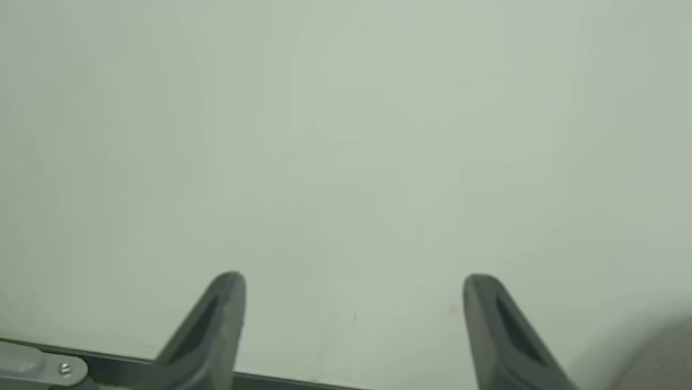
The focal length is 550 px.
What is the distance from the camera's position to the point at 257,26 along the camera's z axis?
51.6 centimetres

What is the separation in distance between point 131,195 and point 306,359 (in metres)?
0.295

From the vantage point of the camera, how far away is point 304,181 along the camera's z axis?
22.95 inches

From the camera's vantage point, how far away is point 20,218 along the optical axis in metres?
0.575

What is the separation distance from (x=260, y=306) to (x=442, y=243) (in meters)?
0.229

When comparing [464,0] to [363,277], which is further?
[363,277]

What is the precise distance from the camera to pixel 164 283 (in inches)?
24.56

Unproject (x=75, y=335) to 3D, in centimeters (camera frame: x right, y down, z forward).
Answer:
(-32.7, 17.0, 64.5)

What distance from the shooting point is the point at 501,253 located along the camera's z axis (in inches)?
25.17

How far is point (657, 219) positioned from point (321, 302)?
40.6 centimetres

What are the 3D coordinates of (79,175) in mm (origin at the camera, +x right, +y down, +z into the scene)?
(-269, -18, 560)

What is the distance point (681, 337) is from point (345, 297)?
1.362 ft

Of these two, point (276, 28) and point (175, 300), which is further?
point (175, 300)

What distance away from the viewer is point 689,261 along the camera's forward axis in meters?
0.658

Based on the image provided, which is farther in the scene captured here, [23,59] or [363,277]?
[363,277]

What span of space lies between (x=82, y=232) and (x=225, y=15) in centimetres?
27.6

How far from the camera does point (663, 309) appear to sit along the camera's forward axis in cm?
69.1

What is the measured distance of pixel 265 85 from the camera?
539mm

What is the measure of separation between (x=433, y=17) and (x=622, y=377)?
1.857 feet

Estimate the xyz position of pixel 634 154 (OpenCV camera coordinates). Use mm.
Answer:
(311, -43, 594)

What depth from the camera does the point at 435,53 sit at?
1.764 ft
